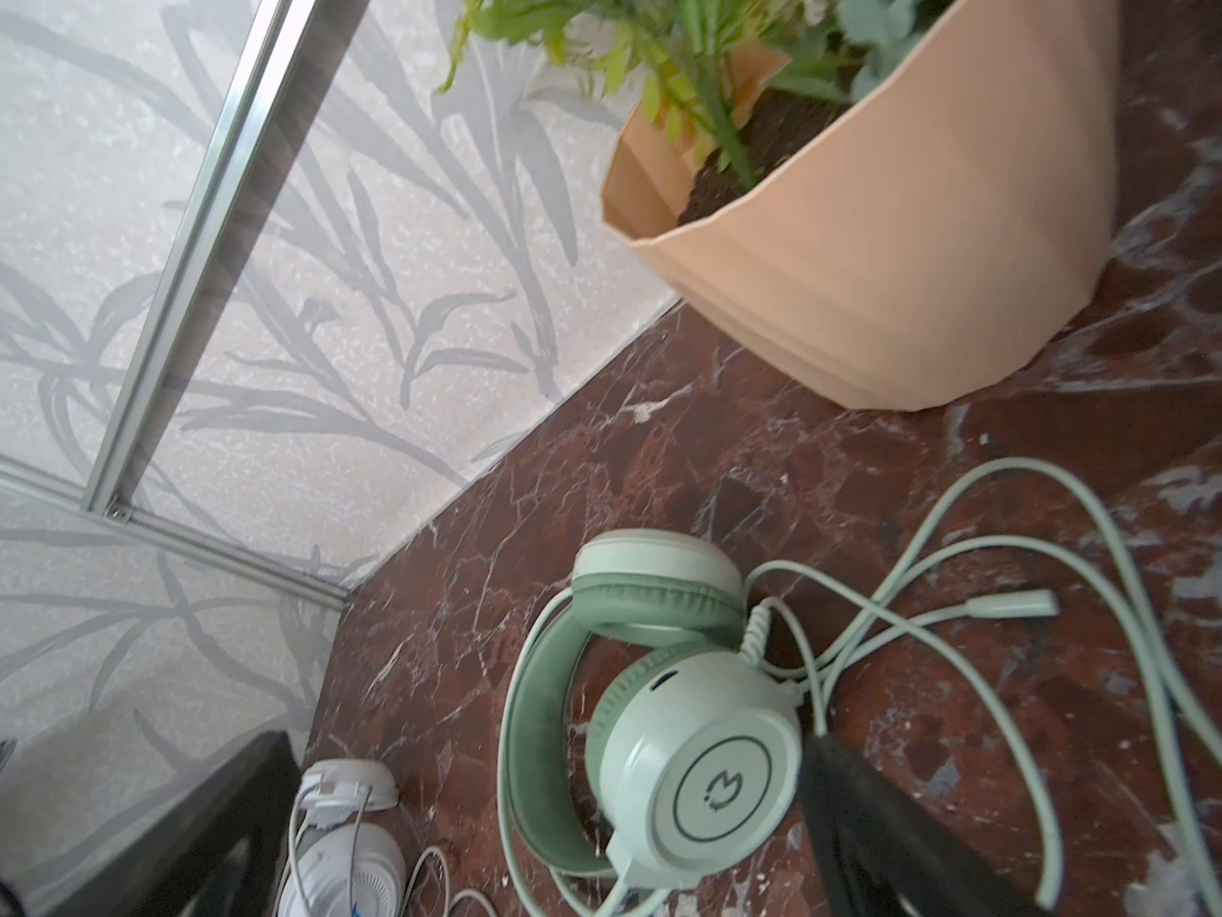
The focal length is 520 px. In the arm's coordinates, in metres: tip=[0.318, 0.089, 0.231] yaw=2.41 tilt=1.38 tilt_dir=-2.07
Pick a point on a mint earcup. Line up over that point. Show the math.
Mint earcup: at (706, 778)
Spot straight below the gripper: (980, 897)
Offset right in the picture ≈ -0.064 m
Offset up in the picture ≈ 0.040 m
Picture right, in the arm's axes = (cos(yaw), sin(yaw)) = (cos(2.41), sin(2.41)) = (-0.744, 0.668)
Picture up, in the arm's axes = (-sin(yaw), cos(yaw)) = (-0.668, -0.744)
Move = offset right × picture right + offset up × picture up = -0.064 × (-0.744, 0.668) + 0.040 × (-0.668, -0.744) = (0.021, -0.073) m
Goal = tip + move = (0.318, 0.089) + (0.021, -0.073) = (0.339, 0.016) m
Length of the move = √(0.021² + (-0.073)²) = 0.076 m
Lined up before moving (within 0.02 m)? 0.076 ≥ 0.02, so no
